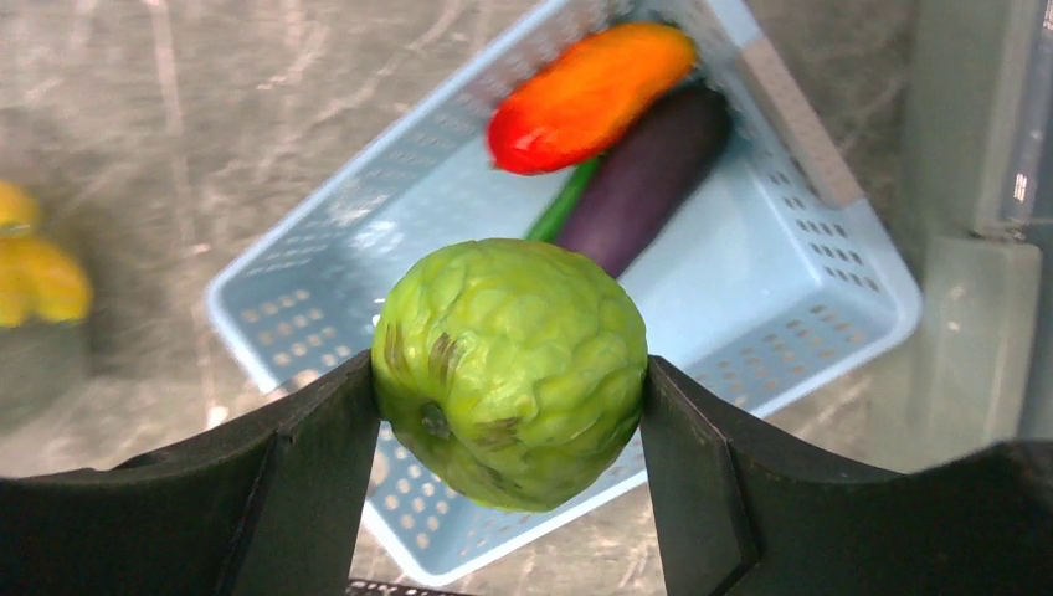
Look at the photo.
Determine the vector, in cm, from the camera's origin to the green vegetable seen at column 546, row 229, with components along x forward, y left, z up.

(31.8, -0.6, 3.9)

